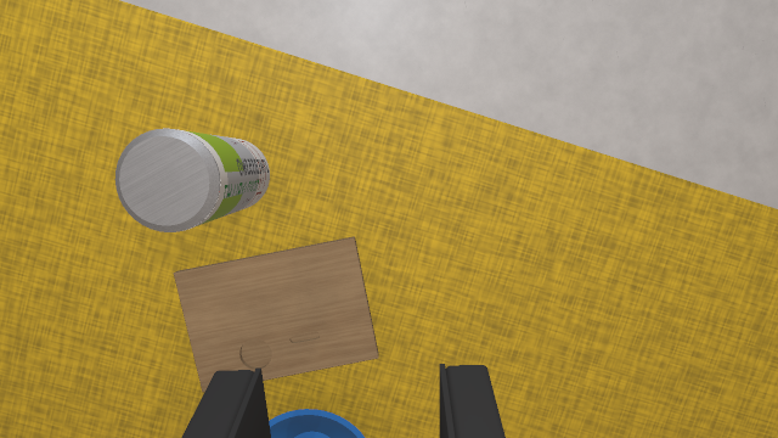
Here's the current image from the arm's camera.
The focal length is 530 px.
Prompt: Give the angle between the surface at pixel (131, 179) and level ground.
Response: 0 degrees

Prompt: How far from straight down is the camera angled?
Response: 6 degrees

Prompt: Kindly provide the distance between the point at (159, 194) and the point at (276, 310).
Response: 161 mm

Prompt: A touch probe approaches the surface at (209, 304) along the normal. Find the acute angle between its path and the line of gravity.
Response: 0 degrees

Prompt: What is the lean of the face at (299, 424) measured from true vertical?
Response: 49 degrees

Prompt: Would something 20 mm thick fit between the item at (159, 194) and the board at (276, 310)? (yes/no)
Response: Yes

